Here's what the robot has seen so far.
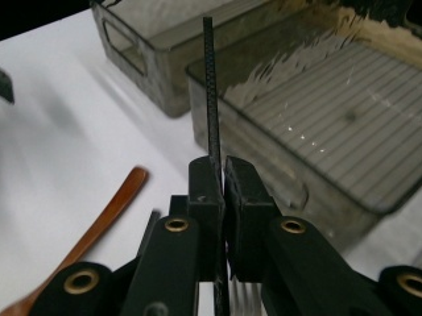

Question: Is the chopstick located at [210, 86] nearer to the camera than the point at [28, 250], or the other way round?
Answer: the chopstick located at [210, 86]

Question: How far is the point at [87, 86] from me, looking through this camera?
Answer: 12.6 in

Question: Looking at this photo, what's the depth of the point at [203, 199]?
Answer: 2.8 in

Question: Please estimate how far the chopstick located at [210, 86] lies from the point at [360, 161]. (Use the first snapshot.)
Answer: 6.7 in

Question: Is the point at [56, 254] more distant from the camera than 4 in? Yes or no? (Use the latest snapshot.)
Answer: yes

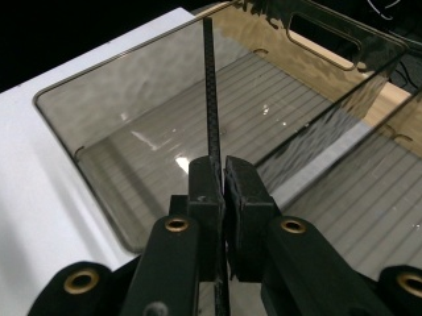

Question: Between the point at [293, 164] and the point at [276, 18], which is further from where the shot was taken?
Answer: the point at [276, 18]

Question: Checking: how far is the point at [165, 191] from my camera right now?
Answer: 9.8 in

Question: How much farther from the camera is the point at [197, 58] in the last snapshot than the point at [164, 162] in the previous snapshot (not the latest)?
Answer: 2.1 in

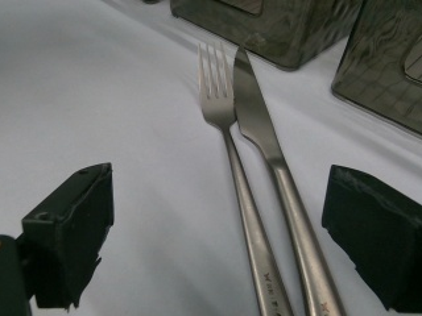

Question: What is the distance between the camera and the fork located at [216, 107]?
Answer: 7.7 in

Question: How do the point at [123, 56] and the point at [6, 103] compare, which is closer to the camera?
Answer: the point at [6, 103]

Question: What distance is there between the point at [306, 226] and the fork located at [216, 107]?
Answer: 3.8 in

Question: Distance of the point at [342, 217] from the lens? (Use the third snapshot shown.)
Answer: 3.5 in

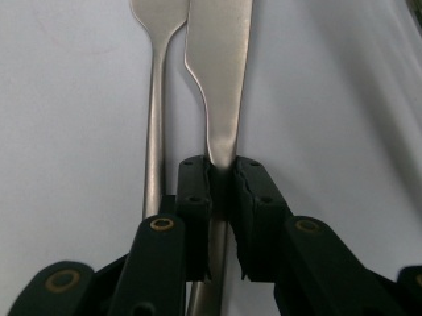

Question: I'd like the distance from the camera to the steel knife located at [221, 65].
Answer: 3.3 in

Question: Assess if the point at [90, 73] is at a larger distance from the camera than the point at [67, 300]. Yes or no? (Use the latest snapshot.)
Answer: yes

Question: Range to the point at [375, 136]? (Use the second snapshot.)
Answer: 8.1 in

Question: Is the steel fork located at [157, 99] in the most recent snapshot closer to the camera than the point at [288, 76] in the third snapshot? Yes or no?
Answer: yes

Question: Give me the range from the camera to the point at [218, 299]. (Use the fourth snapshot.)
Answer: 4.0 in

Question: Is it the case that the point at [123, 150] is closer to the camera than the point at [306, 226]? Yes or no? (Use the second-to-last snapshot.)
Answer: no

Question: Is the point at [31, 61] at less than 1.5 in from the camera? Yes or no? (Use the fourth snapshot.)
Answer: no

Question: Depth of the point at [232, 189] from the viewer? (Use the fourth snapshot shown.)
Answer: 3.4 in

